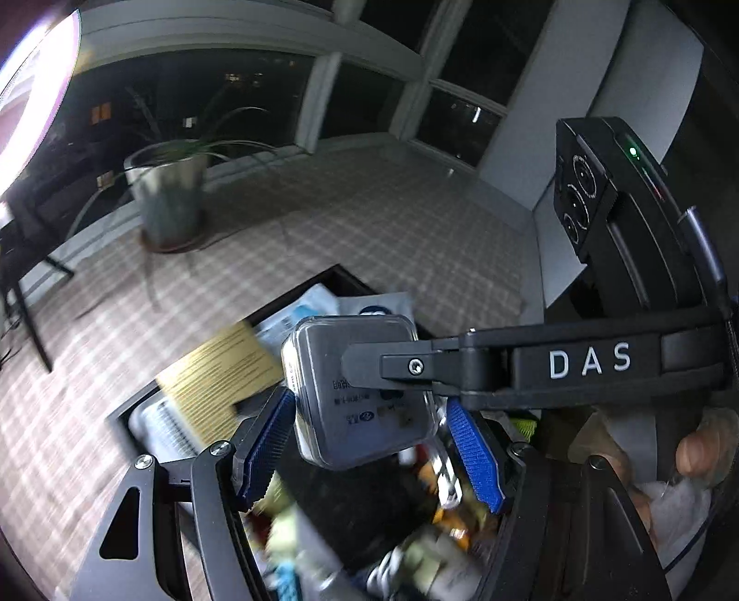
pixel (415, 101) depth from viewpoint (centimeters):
106.5
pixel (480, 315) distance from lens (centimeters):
45.2
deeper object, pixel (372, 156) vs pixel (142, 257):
pixel (372, 156)
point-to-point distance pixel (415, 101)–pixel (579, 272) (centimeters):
110.9
